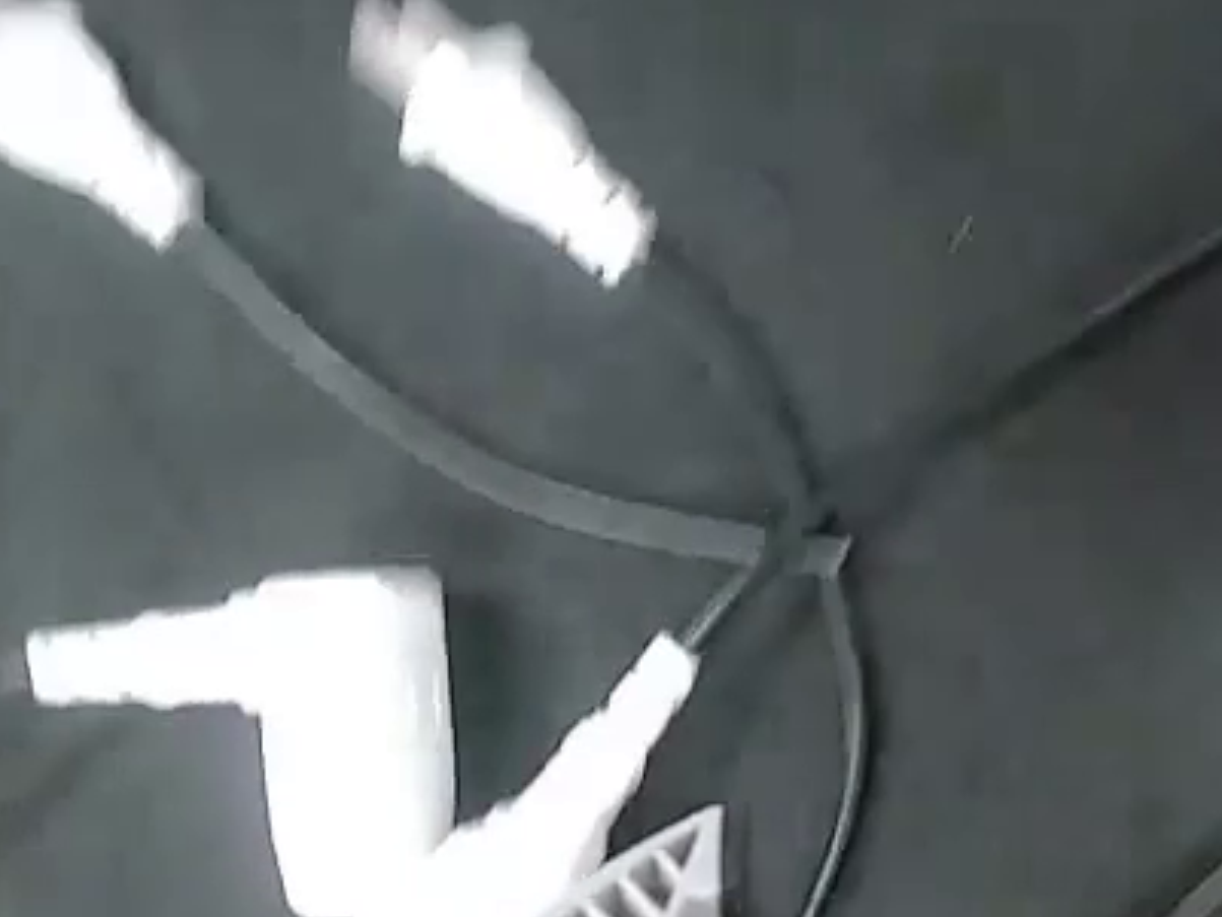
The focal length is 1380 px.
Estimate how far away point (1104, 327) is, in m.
0.210
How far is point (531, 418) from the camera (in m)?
0.224
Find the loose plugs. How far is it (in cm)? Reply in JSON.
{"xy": [507, 144], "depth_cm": 21.4}
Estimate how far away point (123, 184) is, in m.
0.230
